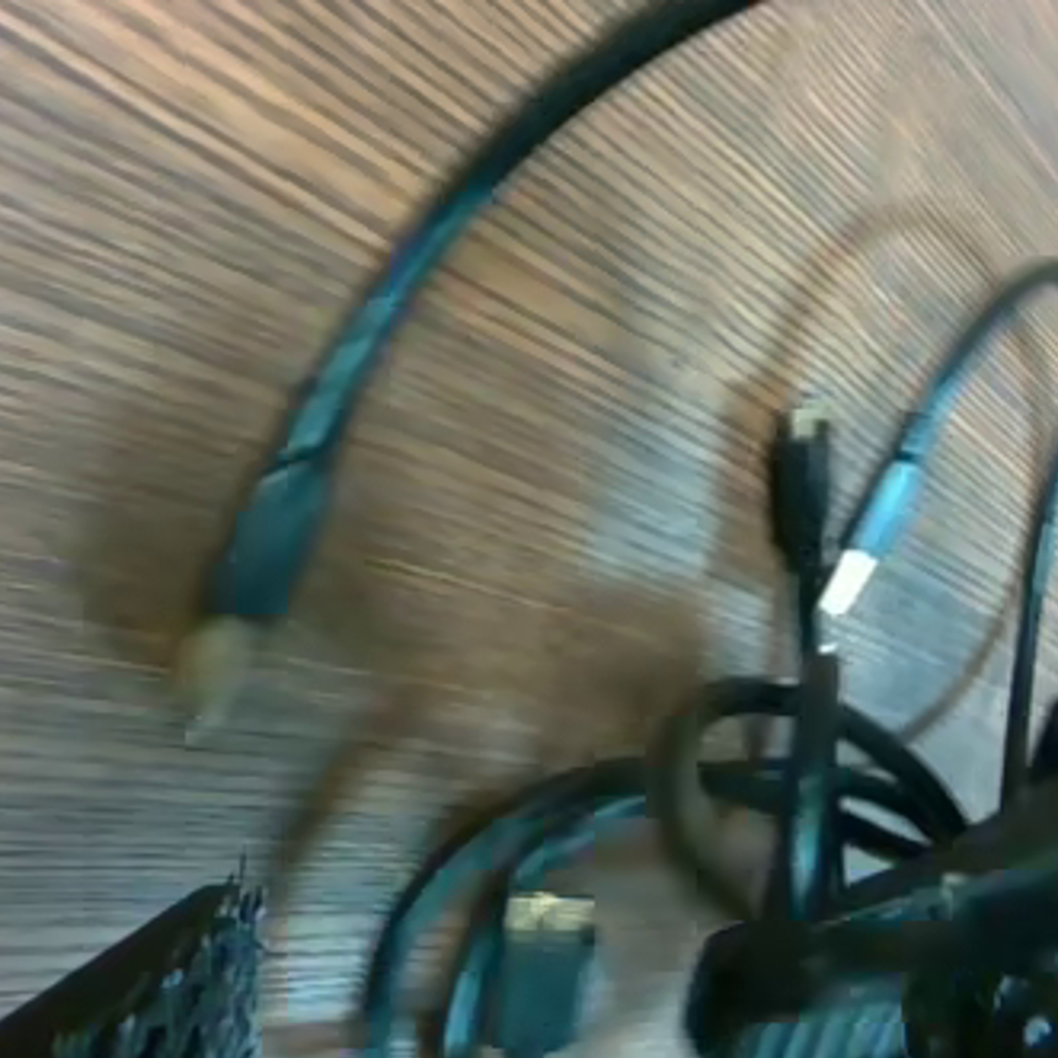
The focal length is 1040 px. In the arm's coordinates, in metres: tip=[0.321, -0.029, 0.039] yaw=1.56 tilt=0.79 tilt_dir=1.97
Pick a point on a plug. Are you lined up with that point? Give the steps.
Plug: pixel (541, 954)
Where the gripper would land, going straight down: (299, 777)
Gap right in the picture ~ 0.035 m
Gap up in the picture ~ -0.036 m
Picture right, in the arm's axes = (cos(yaw), sin(yaw)) = (cos(1.56), sin(1.56)) = (0.011, 1.000)
Picture up, in the arm's axes = (-sin(yaw), cos(yaw)) = (-1.000, 0.011)
Move = gap right * picture right + gap up * picture up = 0.035 * (0.011, 1.000) + (-0.036) * (-1.000, 0.011) = (0.036, 0.035) m
Goal = tip + move = (0.321, -0.029) + (0.036, 0.035) = (0.357, 0.006) m
Distance to move = sqrt(0.036**2 + 0.035**2) = 0.050 m
Lined up (within 0.02 m)? 0.050 >= 0.02, so no
